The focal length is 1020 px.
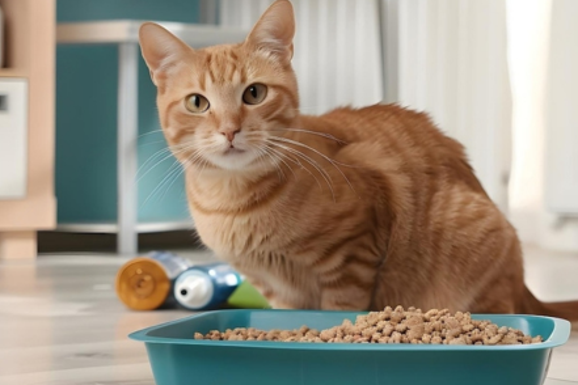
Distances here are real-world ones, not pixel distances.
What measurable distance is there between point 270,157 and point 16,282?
1071mm

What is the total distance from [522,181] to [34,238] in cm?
146

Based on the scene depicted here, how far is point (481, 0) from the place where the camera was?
120 inches

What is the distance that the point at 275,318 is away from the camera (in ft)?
4.06

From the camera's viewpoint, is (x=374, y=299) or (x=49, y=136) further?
(x=49, y=136)

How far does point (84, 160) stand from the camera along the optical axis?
3.22 meters

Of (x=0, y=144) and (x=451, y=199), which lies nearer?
(x=451, y=199)

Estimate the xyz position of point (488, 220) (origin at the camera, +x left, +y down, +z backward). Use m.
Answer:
(-0.28, 0.04, -1.43)

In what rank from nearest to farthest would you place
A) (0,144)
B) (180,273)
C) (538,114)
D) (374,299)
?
1. (374,299)
2. (180,273)
3. (0,144)
4. (538,114)

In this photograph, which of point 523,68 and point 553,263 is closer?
point 553,263

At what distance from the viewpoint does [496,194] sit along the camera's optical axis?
3.07 metres

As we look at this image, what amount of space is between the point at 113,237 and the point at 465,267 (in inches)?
78.9

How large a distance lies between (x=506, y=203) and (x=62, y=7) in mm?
1495

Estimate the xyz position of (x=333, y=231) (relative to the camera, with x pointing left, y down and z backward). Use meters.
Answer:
(-0.06, 0.05, -1.33)

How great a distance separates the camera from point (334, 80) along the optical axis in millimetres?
3323

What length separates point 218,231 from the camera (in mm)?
1356

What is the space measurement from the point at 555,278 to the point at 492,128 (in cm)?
83

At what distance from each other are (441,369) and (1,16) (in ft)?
6.74

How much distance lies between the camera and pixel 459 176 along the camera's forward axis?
1.51m

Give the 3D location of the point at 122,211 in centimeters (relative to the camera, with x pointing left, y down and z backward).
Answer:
(45, 5, -279)

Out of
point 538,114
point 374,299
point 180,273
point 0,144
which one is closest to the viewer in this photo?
point 374,299

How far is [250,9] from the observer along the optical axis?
338 cm

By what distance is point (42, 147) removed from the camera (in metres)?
2.66
